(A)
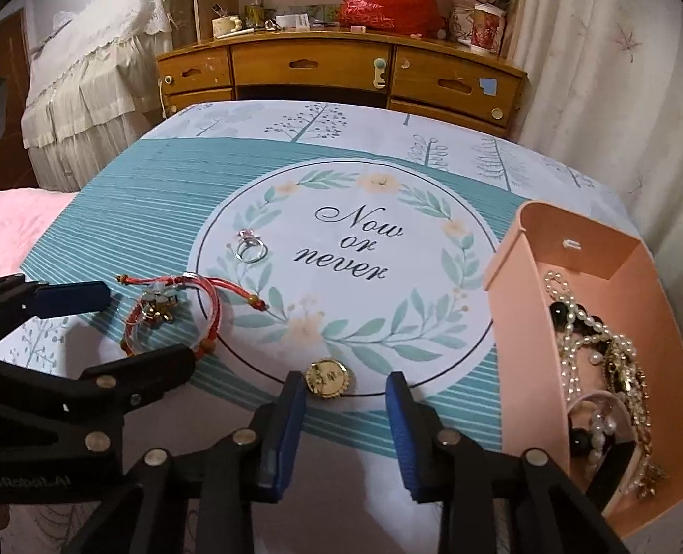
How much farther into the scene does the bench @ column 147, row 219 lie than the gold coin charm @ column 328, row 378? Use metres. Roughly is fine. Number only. 0.07
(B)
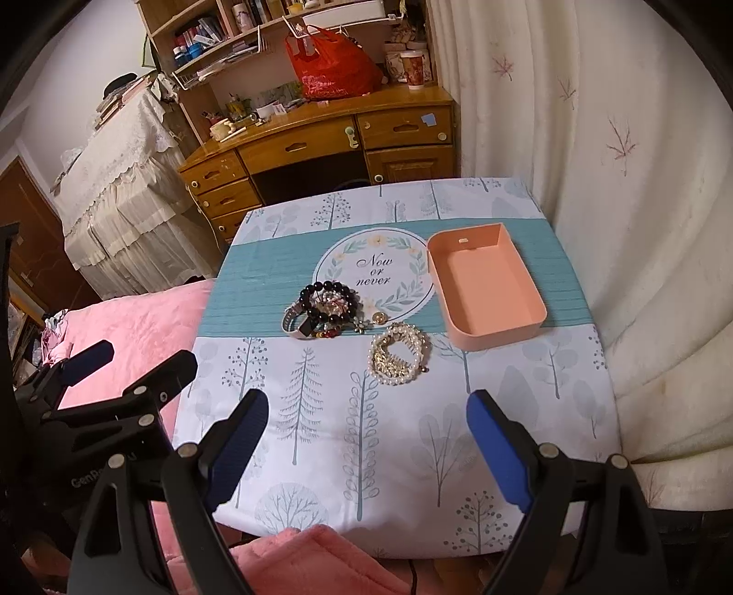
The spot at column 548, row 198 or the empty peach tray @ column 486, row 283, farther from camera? spot at column 548, row 198
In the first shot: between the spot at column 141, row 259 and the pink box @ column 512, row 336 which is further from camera spot at column 141, row 259
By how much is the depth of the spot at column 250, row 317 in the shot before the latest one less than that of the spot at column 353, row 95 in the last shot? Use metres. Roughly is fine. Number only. 0.71
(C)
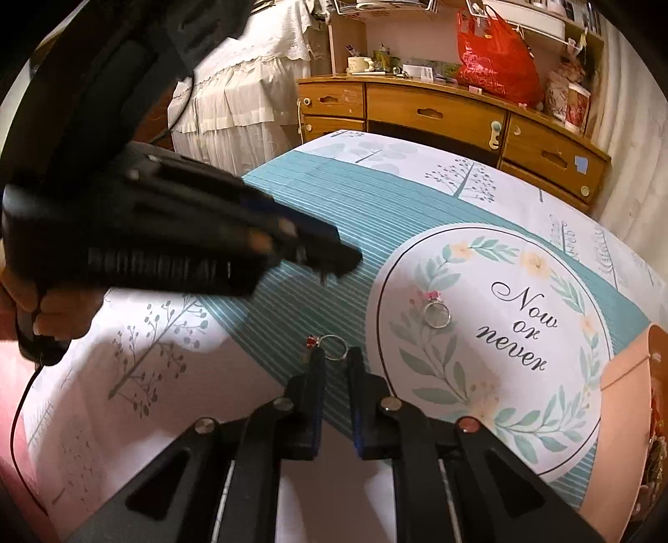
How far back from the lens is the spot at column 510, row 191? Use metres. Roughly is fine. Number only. 0.24
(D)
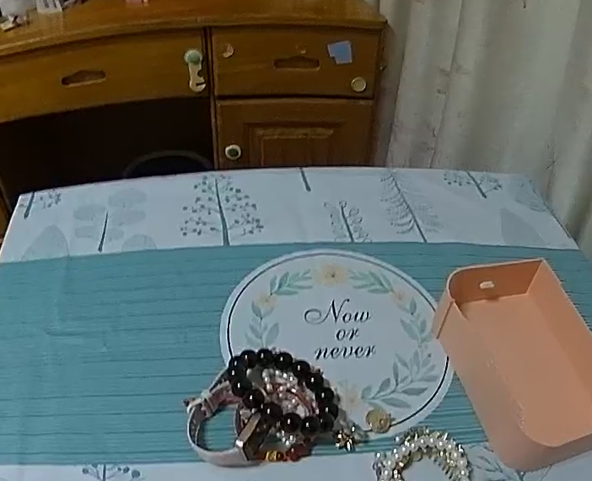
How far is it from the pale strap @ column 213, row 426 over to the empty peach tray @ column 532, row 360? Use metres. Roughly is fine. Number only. 0.29
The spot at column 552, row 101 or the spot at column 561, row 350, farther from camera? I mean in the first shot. spot at column 552, row 101
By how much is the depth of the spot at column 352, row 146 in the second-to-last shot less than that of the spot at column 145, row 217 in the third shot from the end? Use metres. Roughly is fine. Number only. 0.69
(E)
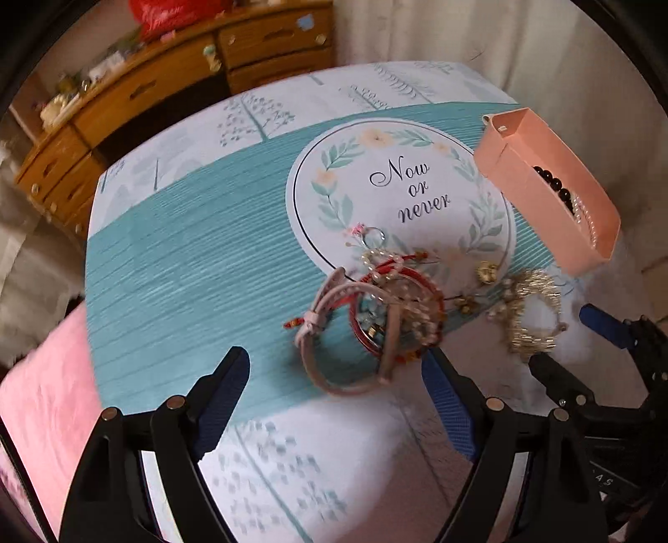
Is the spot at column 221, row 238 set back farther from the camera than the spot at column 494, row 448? Yes.
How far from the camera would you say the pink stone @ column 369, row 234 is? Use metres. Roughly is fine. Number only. 0.18
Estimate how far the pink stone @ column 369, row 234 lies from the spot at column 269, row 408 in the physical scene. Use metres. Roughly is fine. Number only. 0.14
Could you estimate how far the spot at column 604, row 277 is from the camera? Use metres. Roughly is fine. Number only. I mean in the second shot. 0.29
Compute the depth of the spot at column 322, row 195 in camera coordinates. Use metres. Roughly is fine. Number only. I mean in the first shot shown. 0.21
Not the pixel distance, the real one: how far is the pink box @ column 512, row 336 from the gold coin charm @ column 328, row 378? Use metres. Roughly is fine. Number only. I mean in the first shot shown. 0.09
